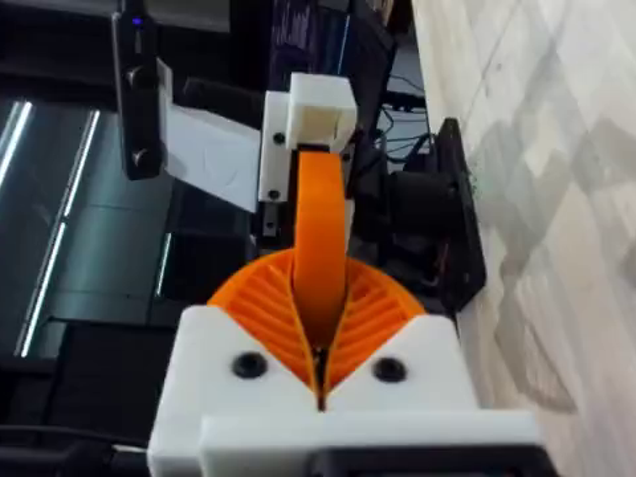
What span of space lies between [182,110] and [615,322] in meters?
0.311

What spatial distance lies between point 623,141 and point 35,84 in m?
3.323

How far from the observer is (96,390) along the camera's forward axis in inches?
63.65

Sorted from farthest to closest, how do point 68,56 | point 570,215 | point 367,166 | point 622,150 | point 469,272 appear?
point 68,56, point 469,272, point 367,166, point 570,215, point 622,150

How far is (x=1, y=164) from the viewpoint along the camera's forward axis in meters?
2.710

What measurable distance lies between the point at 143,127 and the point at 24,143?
2928 millimetres

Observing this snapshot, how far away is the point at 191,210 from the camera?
2889 millimetres

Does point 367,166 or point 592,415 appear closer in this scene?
point 592,415

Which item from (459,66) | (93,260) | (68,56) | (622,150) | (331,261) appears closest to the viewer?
(331,261)

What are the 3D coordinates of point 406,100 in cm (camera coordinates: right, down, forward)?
(20.6, -32.5, 113.4)

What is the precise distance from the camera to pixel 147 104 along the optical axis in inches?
14.07

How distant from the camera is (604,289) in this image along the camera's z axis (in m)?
0.268

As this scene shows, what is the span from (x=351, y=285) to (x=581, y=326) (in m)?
0.196

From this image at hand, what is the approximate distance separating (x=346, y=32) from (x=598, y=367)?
0.990 metres

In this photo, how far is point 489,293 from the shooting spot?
40.2 cm

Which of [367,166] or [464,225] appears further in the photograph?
[464,225]

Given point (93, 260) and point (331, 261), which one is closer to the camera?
point (331, 261)

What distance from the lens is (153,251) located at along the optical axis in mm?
2768

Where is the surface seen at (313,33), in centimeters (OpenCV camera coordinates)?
(-1.1, -47.8, 112.3)

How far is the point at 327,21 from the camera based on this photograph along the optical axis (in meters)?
1.095

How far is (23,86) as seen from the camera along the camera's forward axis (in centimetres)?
286.5

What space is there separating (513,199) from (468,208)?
0.067m

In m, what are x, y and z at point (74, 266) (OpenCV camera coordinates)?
(-1.340, 0.157, 2.647)
